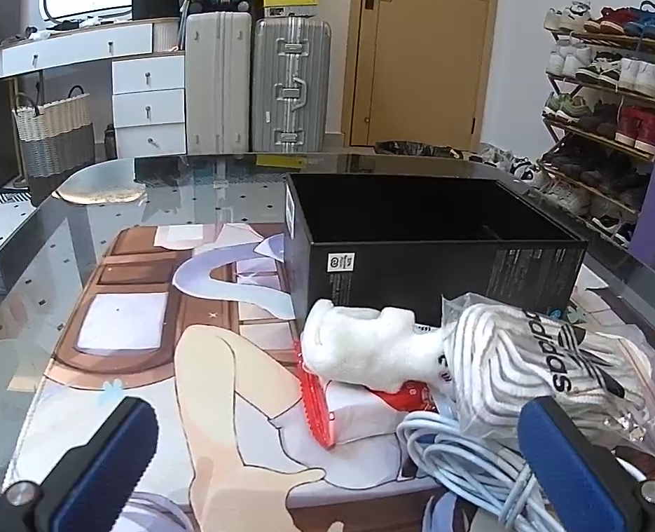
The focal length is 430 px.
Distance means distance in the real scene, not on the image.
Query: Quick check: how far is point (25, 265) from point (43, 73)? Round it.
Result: 87 in
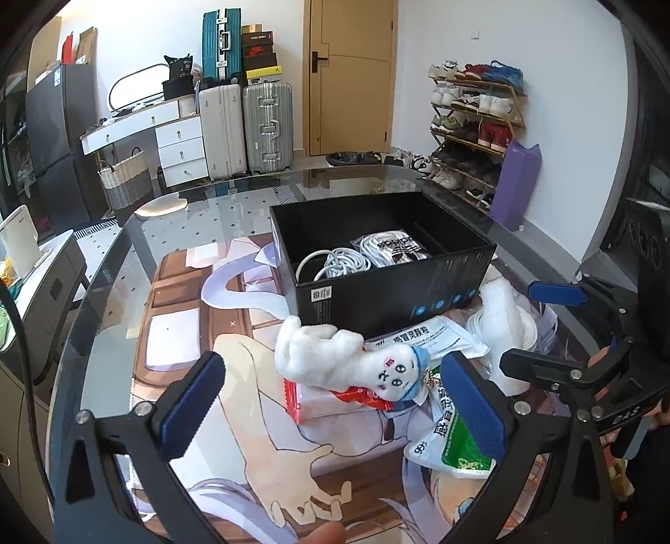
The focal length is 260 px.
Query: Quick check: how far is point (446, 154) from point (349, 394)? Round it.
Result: 73 in
